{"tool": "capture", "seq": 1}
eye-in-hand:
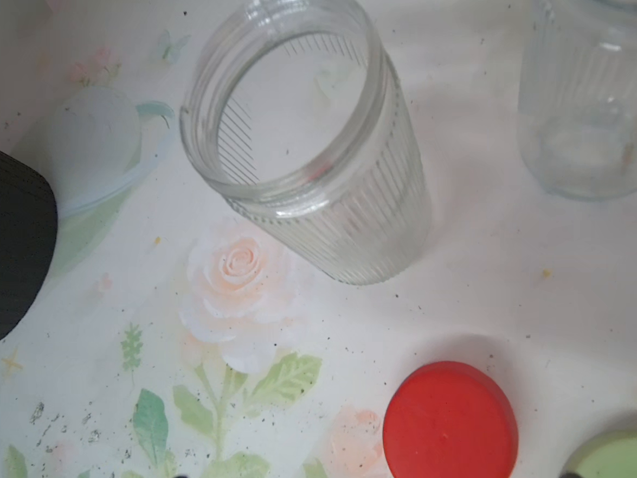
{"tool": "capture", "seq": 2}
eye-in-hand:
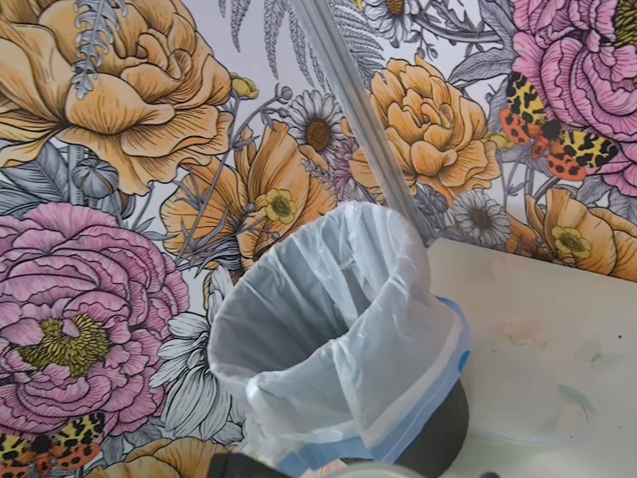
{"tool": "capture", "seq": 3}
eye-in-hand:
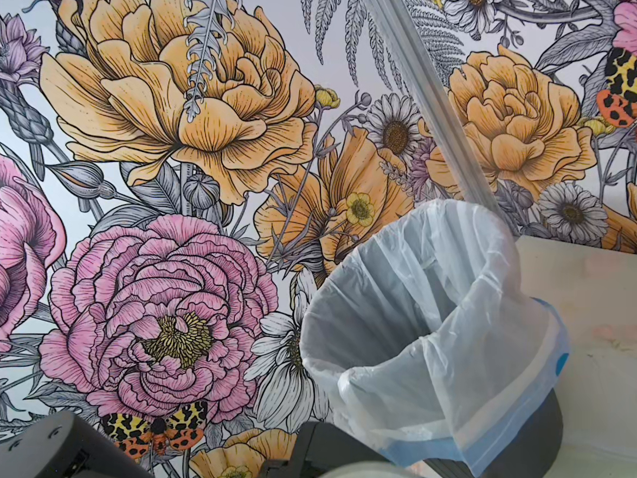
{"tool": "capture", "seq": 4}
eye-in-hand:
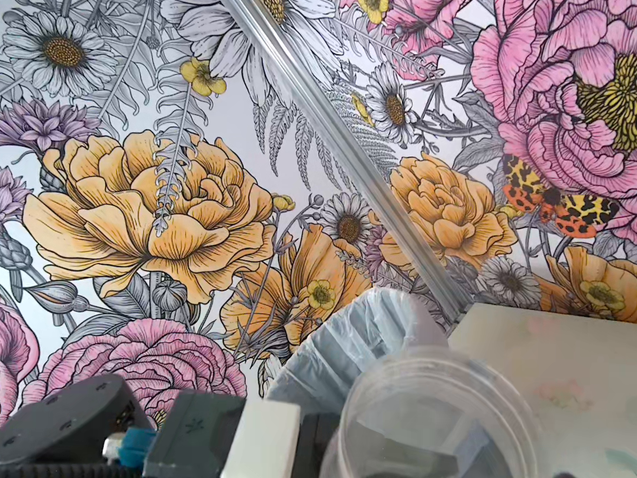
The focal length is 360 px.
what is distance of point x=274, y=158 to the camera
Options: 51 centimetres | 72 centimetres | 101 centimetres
72 centimetres
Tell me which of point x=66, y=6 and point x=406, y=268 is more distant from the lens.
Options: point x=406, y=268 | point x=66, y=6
point x=406, y=268
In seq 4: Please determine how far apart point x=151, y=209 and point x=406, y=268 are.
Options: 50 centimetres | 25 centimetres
50 centimetres
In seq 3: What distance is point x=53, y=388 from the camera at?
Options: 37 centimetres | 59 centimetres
59 centimetres
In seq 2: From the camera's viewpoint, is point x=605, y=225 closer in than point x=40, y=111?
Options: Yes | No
Yes
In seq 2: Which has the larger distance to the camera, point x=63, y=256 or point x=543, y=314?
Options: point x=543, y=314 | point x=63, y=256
point x=63, y=256
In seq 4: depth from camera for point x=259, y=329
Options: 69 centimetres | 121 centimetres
69 centimetres
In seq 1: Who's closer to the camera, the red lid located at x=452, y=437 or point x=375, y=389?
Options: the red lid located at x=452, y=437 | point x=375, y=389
the red lid located at x=452, y=437
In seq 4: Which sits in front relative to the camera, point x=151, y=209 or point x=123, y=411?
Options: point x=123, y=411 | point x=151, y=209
point x=123, y=411
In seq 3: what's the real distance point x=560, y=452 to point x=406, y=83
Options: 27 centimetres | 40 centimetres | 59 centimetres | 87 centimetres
59 centimetres
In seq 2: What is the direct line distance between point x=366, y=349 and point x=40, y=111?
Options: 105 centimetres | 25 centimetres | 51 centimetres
51 centimetres
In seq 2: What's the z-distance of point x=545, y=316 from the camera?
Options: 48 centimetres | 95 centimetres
48 centimetres
